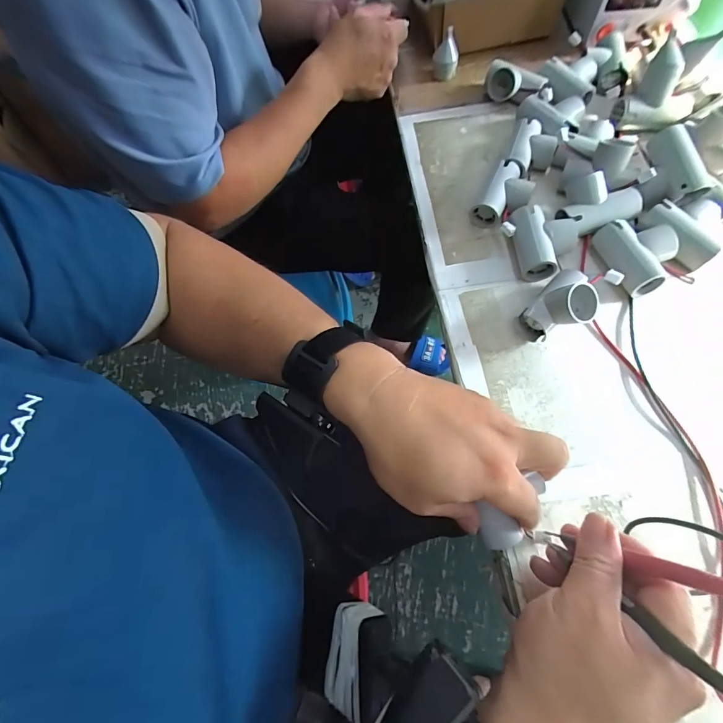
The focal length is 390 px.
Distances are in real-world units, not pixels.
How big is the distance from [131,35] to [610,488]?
0.558 metres

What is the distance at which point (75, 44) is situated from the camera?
0.329 m

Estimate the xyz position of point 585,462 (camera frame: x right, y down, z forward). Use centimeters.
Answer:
(18.8, 8.5, 32.4)

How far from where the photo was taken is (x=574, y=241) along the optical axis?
0.399 meters

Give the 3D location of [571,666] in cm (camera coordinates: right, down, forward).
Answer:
(10.8, 15.7, 19.9)

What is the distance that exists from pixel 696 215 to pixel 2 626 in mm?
583

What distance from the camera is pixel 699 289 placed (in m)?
0.395

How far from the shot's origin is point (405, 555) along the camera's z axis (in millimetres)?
976

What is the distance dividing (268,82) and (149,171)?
226 millimetres

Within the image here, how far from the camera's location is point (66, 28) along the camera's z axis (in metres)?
0.320

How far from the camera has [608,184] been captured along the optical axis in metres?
0.419

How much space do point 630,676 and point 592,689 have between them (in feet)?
0.066

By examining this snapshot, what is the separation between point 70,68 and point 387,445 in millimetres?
427

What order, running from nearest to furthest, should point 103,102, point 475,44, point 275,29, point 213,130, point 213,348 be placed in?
1. point 213,348
2. point 103,102
3. point 213,130
4. point 475,44
5. point 275,29

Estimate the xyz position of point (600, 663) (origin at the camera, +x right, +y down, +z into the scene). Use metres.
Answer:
(0.121, 0.154, 0.196)

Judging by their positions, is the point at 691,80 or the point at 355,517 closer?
the point at 355,517

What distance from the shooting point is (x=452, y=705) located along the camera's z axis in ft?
0.677

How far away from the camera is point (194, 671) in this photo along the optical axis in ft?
0.658

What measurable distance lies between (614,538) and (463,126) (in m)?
0.516

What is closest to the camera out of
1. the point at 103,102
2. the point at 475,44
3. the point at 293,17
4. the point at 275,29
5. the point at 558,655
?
the point at 558,655

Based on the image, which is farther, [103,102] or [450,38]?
[450,38]

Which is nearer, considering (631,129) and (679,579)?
(679,579)

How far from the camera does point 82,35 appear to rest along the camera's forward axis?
32.5 centimetres
